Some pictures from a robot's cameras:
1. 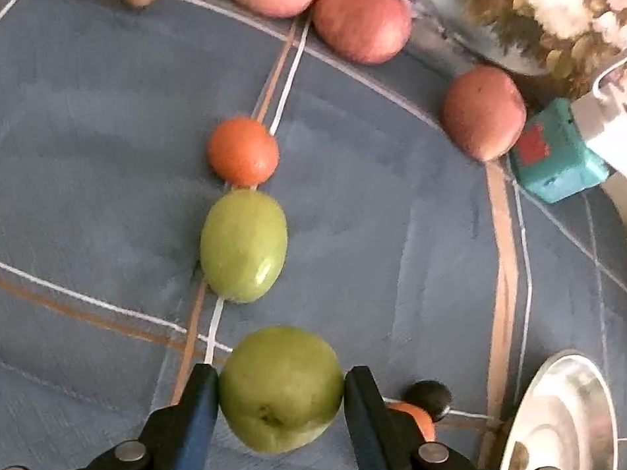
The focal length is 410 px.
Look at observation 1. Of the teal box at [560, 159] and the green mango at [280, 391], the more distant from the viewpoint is the teal box.
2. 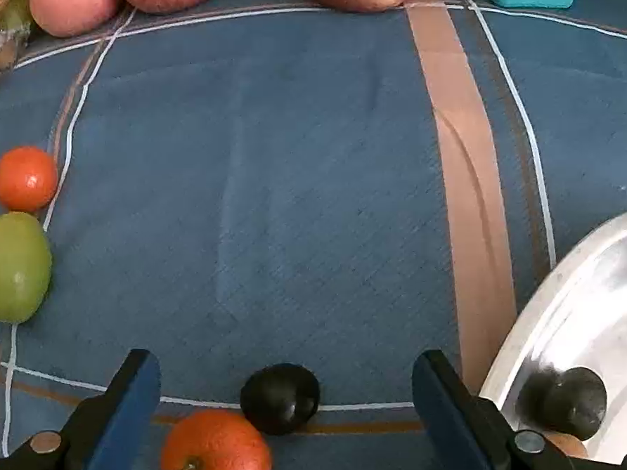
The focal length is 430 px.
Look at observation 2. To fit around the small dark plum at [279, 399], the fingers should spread 2.7 cm.
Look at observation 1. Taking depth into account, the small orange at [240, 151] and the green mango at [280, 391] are 12.3 cm apart.
